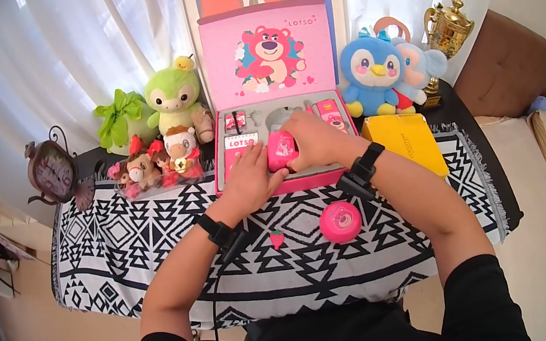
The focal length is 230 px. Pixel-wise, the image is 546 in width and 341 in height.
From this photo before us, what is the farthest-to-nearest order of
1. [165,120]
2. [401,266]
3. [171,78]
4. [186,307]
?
[165,120] → [171,78] → [401,266] → [186,307]

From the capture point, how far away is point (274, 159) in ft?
1.410

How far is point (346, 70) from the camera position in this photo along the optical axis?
0.487 meters

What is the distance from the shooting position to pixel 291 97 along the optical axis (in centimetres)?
55.0

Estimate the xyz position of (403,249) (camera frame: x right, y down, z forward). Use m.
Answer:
(0.268, 0.169, 0.392)

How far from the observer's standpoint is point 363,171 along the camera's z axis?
0.322 meters

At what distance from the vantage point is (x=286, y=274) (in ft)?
1.350

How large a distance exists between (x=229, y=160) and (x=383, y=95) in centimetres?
40.6

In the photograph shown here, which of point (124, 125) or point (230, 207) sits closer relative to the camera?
point (230, 207)

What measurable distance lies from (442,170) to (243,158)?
1.431 feet

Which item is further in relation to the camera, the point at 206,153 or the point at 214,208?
the point at 206,153

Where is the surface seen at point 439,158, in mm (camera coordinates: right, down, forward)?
(375, -23, 408)

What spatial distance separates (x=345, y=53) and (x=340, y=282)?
505mm

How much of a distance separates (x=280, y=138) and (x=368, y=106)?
10.20 inches

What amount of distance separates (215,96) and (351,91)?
1.136ft

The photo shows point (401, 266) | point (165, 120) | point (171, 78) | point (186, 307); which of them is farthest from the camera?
point (165, 120)

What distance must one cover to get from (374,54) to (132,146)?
62.0 cm

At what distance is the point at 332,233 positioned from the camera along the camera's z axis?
393 millimetres

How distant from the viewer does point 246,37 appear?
0.469 meters

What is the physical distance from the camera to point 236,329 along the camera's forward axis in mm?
963

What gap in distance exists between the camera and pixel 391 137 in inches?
17.78

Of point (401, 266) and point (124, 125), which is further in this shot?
point (124, 125)

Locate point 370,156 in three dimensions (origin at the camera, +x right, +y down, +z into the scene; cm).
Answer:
(14.6, -2.1, 31.5)
